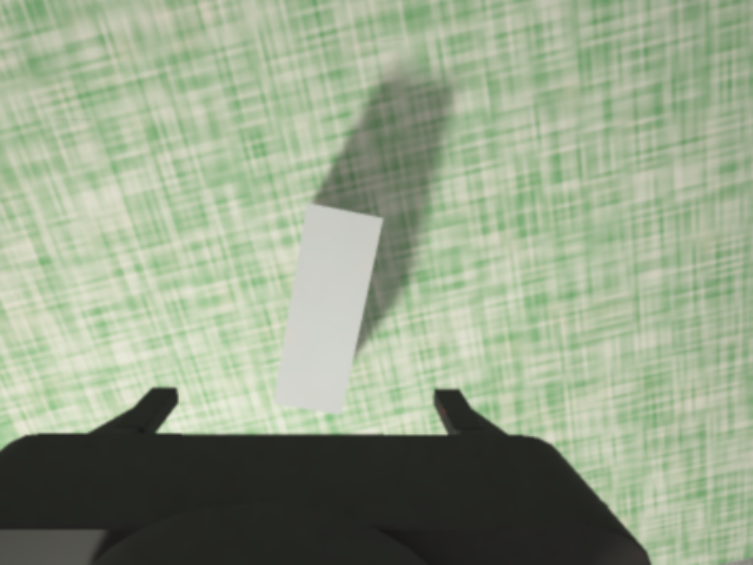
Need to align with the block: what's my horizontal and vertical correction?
right 0.5 cm / up 0.5 cm
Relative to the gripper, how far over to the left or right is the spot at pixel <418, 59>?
right 6.7 cm
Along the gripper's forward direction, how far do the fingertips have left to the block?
11.7 cm
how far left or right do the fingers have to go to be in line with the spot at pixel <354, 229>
right 2.3 cm
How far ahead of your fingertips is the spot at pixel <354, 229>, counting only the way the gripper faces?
11.8 cm
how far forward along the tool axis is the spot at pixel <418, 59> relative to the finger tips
18.0 cm
